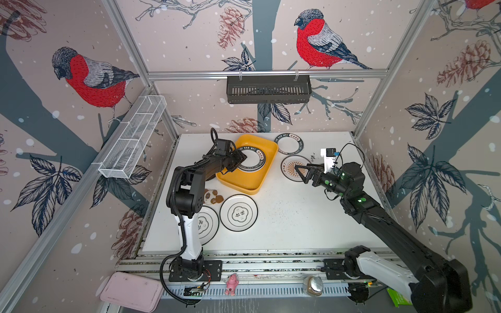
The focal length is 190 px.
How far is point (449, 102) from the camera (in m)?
0.640
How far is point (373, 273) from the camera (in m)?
0.581
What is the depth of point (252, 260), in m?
0.777
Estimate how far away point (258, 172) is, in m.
1.018
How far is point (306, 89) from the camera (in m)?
0.938
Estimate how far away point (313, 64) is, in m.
0.937
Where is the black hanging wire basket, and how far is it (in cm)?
(296, 88), 95.4 cm
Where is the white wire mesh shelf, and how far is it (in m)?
(153, 106), 0.939 m
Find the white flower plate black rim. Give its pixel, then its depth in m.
(238, 212), 0.894 m
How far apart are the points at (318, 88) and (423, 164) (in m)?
0.582
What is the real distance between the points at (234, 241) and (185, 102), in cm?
78.1
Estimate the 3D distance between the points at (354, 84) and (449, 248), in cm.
79.5
